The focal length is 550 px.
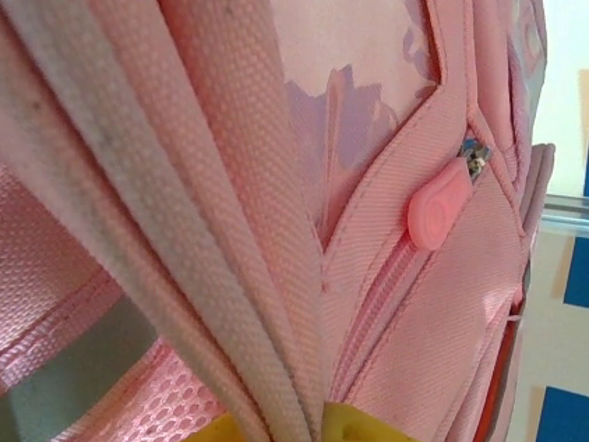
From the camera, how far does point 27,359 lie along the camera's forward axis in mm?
88

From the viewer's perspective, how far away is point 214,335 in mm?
72

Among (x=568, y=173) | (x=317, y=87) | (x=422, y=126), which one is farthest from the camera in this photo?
(x=568, y=173)

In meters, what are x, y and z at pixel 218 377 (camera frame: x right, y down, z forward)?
(-0.010, 0.021, 0.072)

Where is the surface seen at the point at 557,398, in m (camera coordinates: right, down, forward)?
(0.322, 0.217, 0.664)

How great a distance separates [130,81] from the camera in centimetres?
6.2

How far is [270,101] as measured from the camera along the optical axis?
0.08m

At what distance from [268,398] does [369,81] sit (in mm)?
91

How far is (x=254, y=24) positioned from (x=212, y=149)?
0.059 feet

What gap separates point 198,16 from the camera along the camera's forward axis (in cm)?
7.0

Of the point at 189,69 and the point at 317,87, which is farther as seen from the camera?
the point at 317,87

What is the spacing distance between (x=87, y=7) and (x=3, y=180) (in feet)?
0.11

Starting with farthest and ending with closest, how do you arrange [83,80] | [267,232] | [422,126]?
[422,126] → [267,232] → [83,80]

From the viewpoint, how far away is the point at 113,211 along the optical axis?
0.210 feet

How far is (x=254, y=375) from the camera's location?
0.239 feet

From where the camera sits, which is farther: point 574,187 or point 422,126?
point 574,187

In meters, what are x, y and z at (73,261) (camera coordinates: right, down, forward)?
(-0.035, 0.006, 0.087)

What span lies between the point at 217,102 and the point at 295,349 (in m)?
0.04

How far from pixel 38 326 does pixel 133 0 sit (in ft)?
0.18

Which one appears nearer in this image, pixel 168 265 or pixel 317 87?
pixel 168 265

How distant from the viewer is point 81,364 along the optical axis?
9.2 centimetres

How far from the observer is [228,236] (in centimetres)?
7.2
